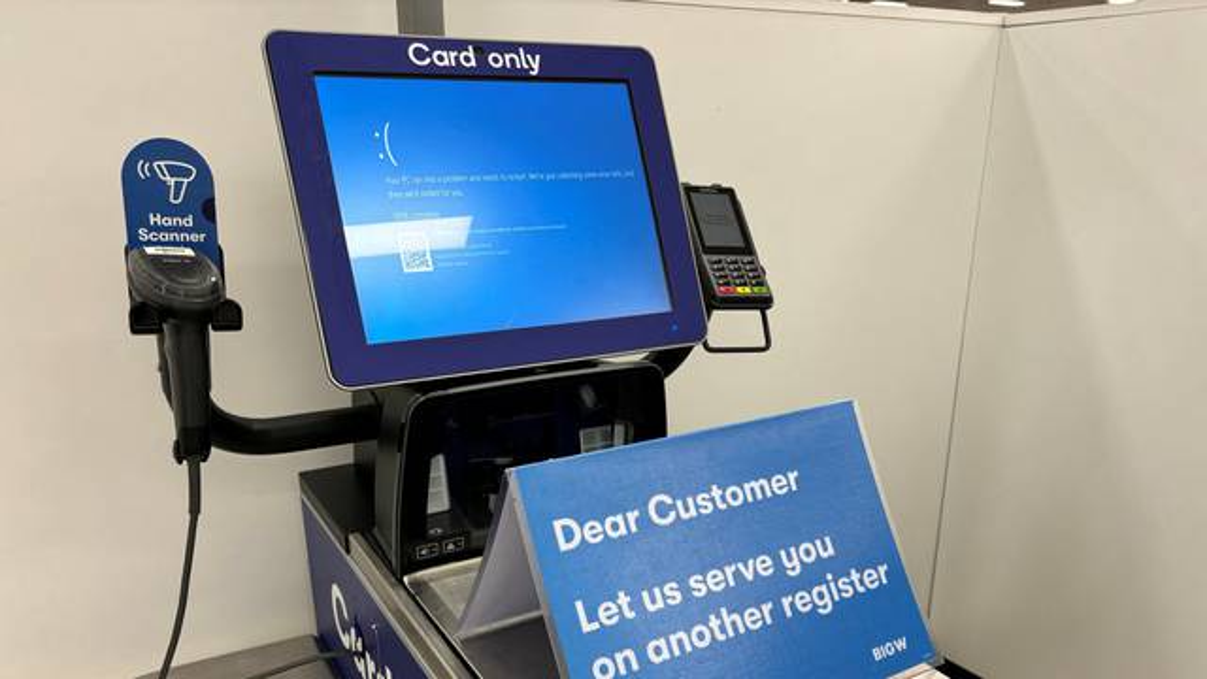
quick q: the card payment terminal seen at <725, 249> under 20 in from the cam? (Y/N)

N.

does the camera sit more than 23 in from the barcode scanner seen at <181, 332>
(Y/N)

Y.

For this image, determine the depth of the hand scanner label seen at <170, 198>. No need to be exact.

39 in.

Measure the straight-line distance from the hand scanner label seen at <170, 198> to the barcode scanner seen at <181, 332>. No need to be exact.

5 in.

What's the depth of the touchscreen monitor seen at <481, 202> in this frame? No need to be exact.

42 in.

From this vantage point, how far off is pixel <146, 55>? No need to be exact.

49 in.

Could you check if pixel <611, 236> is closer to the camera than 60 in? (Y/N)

Y.

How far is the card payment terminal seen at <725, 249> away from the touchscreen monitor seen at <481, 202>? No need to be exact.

11 in.

